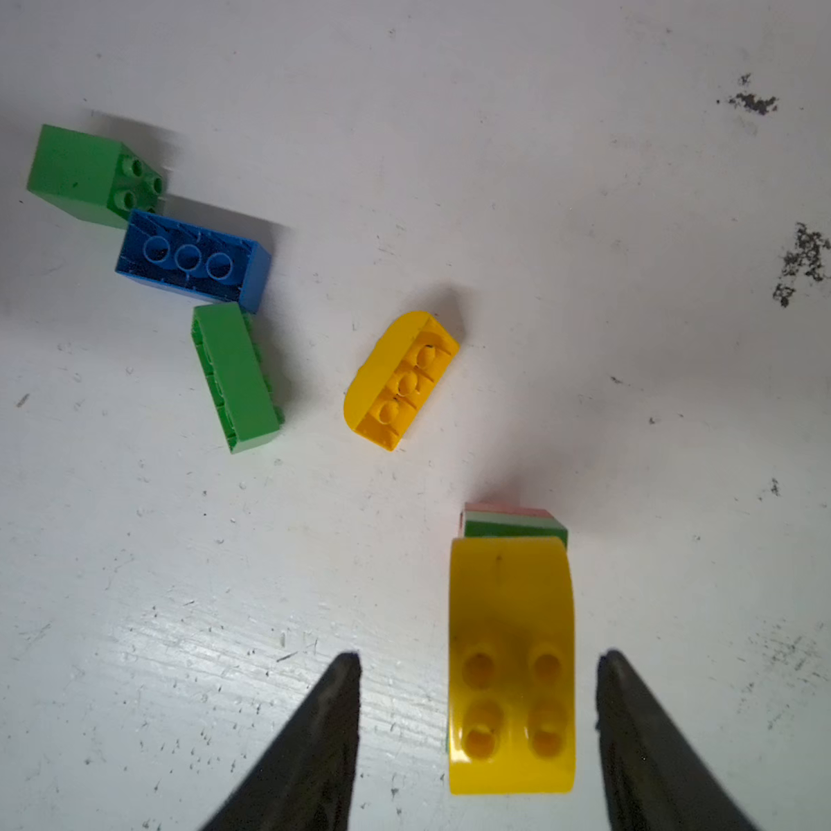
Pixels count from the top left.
> In the wrist-mounted camera's picture, how far above or below the tool's aim does the blue brick @ [190, 261] appear?
In the end effector's frame, the blue brick @ [190, 261]'s up/down displacement from the approach line is 4.5 centimetres up.
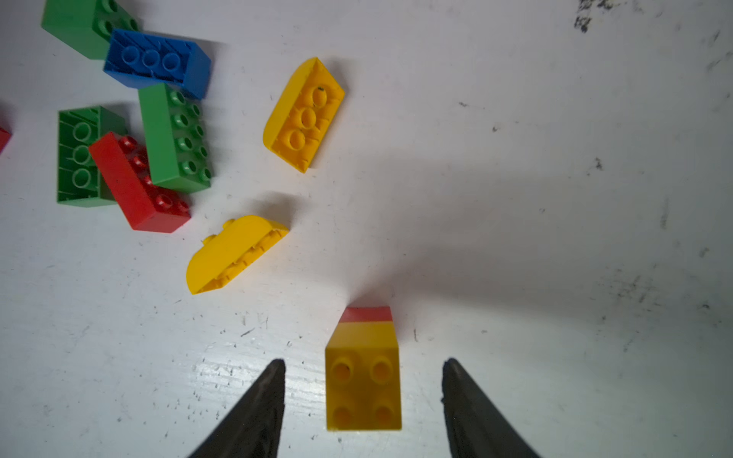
> In the wrist-mounted camera's picture, how far above or below the tool's aim does the red lego brick @ [154, 208] appear?
In the end effector's frame, the red lego brick @ [154, 208]'s up/down displacement from the approach line is 2.3 centimetres up.
